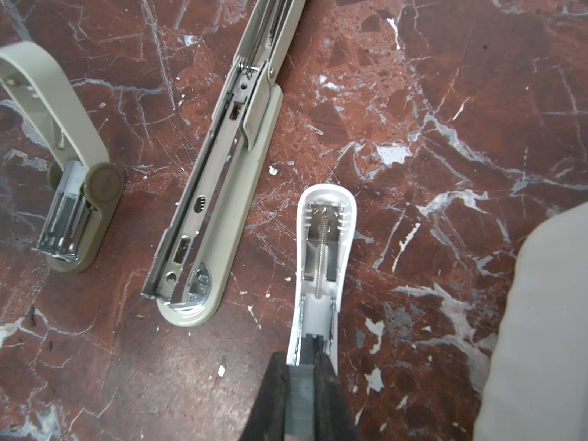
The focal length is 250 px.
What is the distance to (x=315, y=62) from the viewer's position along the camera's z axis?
0.590 feet

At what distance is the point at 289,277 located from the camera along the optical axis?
0.15m

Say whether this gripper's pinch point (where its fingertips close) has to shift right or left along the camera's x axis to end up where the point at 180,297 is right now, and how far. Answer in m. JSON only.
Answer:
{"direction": "left", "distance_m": 0.054}

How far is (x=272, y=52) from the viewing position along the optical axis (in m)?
0.15

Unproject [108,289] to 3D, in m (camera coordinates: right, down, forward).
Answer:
(-0.113, 0.039, 0.153)

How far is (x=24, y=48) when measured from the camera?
112 mm

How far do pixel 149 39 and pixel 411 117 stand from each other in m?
0.21

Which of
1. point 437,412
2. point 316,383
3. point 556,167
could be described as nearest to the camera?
point 316,383

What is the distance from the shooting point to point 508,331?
118 mm

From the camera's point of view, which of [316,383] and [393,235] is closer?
[316,383]

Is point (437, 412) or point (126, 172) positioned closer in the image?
point (437, 412)

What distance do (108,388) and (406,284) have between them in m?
0.18

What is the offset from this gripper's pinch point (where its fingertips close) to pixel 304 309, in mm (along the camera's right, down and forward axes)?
(5, -11, 27)

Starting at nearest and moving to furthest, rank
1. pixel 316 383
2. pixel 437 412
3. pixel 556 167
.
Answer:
pixel 316 383 < pixel 437 412 < pixel 556 167

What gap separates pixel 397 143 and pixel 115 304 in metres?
0.20

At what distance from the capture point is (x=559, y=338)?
0.300 feet

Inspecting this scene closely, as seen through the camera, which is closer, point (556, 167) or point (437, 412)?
point (437, 412)

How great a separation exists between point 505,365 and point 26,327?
0.26 metres

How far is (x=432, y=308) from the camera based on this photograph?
13.7 centimetres

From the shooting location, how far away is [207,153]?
0.14 metres

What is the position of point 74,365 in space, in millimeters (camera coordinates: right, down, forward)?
(-127, 78, 144)

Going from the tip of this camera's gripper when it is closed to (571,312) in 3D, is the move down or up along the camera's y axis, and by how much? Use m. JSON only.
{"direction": "up", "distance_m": 0.019}

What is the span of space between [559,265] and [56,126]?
0.823 ft

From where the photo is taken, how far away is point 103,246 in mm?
160

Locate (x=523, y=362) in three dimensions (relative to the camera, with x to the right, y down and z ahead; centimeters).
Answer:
(9.7, 5.6, 10.3)

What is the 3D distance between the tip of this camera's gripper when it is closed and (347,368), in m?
0.05

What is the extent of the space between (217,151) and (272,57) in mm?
65
